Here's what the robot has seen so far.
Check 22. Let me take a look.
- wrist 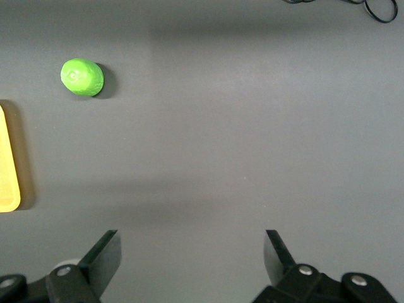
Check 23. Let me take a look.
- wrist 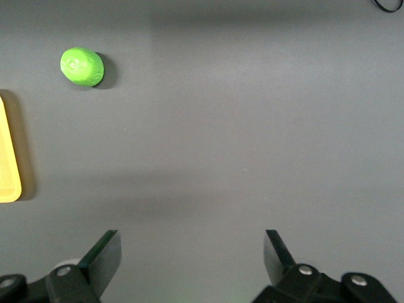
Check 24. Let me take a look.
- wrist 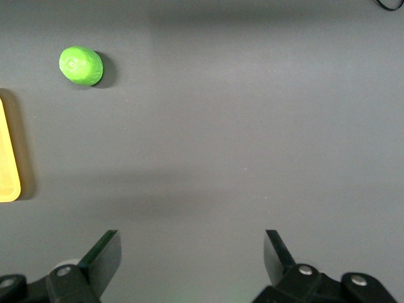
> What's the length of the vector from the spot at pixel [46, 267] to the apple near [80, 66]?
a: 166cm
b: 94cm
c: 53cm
c: 53cm
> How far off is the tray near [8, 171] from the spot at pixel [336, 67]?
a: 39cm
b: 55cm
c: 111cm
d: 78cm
d: 78cm
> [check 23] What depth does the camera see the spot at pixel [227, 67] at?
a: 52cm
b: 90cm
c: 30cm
a: 52cm
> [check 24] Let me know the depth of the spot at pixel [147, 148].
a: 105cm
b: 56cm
b: 56cm
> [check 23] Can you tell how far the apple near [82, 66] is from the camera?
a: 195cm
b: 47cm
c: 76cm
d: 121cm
b: 47cm
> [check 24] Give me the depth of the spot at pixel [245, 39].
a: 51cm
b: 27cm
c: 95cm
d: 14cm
a: 51cm
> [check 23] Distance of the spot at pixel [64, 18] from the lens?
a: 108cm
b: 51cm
b: 51cm
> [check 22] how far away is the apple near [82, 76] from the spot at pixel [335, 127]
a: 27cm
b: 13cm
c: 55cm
c: 55cm
